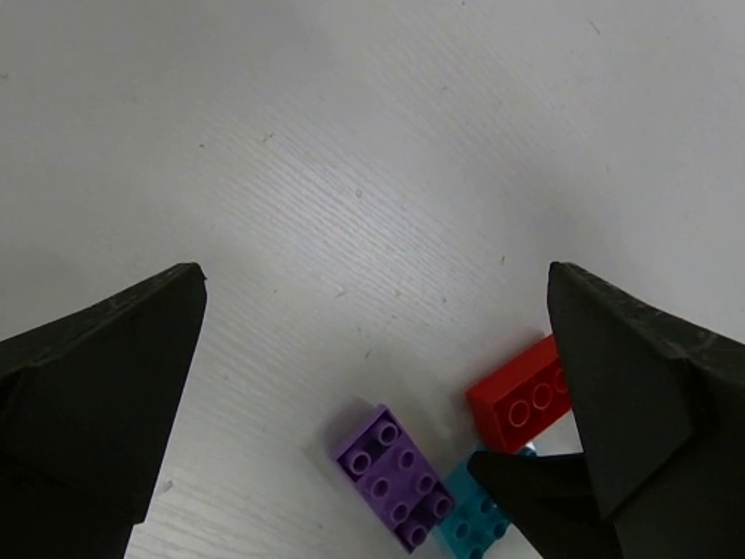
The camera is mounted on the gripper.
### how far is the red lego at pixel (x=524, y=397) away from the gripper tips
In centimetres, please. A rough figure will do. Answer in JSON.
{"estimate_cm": 17}

